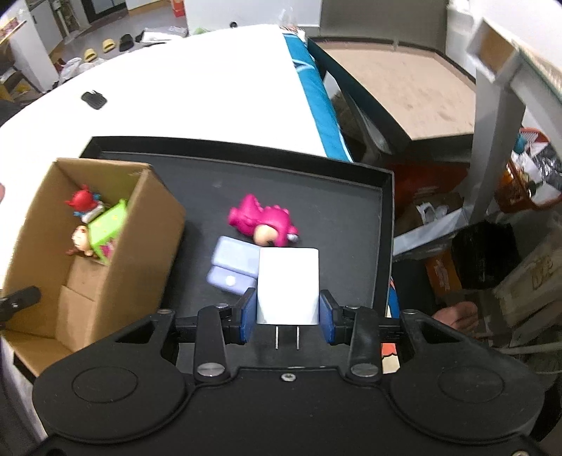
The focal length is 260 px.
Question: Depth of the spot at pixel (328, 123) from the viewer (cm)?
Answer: 34.6 cm

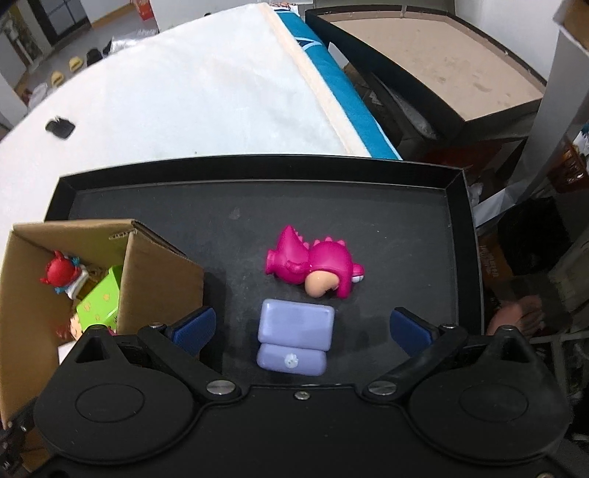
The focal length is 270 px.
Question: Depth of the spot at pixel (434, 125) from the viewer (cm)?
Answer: 27.8 cm

